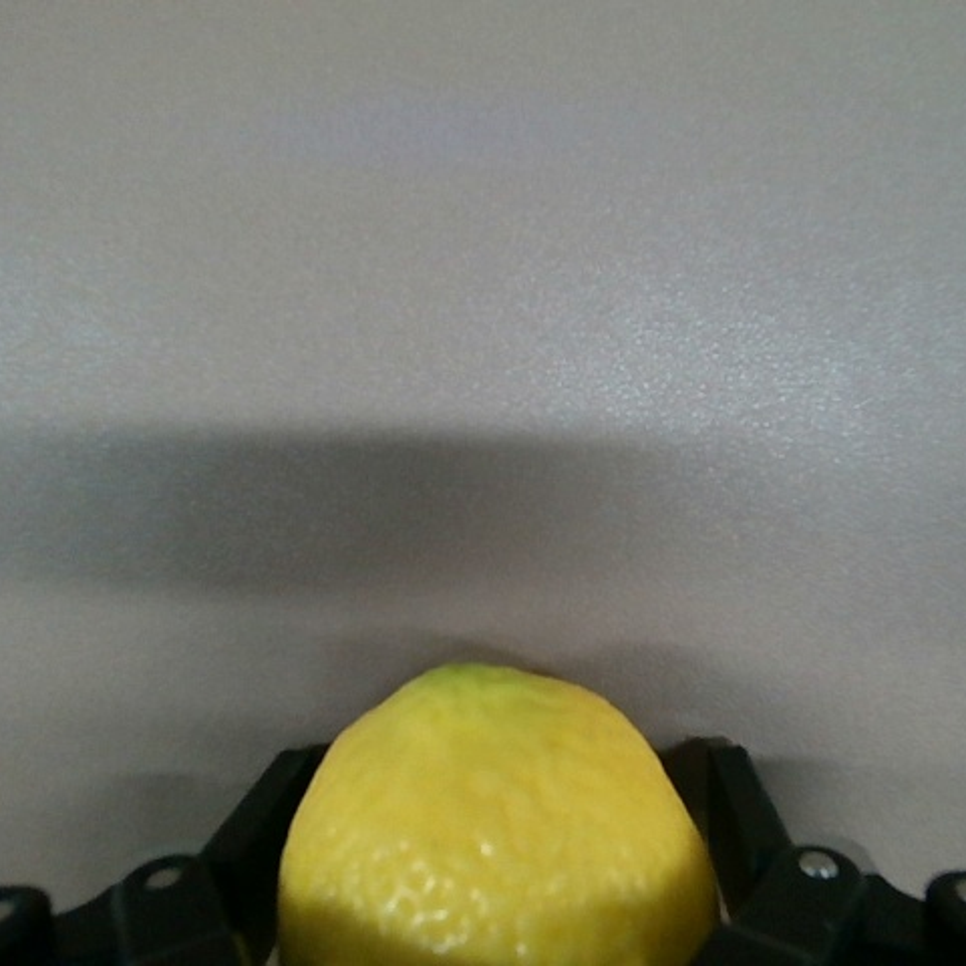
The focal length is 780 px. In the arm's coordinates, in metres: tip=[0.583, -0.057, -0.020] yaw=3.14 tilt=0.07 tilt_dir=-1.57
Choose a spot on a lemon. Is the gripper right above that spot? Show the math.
Lemon: pixel (492, 820)
Where the gripper would land: (515, 769)
Offset right in the picture ~ 0.001 m
Offset up in the picture ~ 0.017 m (as if seen from straight overhead; perspective puts the point's pixel below the landing spot)
Picture right, in the arm's axes = (cos(yaw), sin(yaw)) = (cos(3.14), sin(3.14)) = (-1.000, 0.002)
Picture up, in the arm's axes = (-sin(yaw), cos(yaw)) = (-0.002, -1.000)
Move = offset right * picture right + offset up * picture up = 0.001 * (-1.000, 0.002) + 0.017 * (-0.002, -1.000) = (-0.001, -0.017) m
Target = tip + move = (0.583, -0.057) + (-0.001, -0.017) = (0.582, -0.074) m
Length of the move = sqrt((-0.001)**2 + (-0.017)**2) = 0.017 m
Lined up (within 0.02 m)? 0.017 < 0.02, so yes
